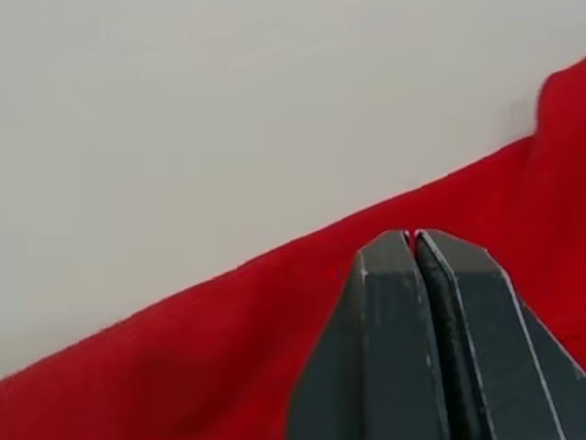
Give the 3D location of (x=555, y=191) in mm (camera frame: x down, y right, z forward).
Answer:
(-7, 68, 162)

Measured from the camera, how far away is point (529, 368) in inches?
2.51

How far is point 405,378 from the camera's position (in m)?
0.063

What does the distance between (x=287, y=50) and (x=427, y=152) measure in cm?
7.4

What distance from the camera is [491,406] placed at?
60 mm

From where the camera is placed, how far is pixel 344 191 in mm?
171

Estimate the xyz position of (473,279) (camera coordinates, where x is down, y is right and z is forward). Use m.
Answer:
(0.007, 0.021, 0.074)

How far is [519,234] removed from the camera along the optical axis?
0.150 metres

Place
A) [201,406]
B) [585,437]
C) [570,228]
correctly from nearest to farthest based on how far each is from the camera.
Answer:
[585,437] → [201,406] → [570,228]

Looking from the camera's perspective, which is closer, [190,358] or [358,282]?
[358,282]

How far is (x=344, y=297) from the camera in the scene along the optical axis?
7.6cm

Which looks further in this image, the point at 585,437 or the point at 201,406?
the point at 201,406

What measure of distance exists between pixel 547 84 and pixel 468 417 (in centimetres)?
17.7

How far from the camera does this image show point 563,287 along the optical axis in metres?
0.137

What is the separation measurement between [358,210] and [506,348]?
100mm

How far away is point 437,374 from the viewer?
0.208 ft

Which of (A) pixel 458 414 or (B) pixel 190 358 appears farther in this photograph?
(B) pixel 190 358

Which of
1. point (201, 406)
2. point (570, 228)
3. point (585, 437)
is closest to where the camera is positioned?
point (585, 437)

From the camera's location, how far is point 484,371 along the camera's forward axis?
0.206 feet

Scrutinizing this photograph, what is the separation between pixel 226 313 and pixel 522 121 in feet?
0.439

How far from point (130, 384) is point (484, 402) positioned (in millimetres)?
60

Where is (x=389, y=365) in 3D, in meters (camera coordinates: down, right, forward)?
(0.014, 0.010, 0.064)
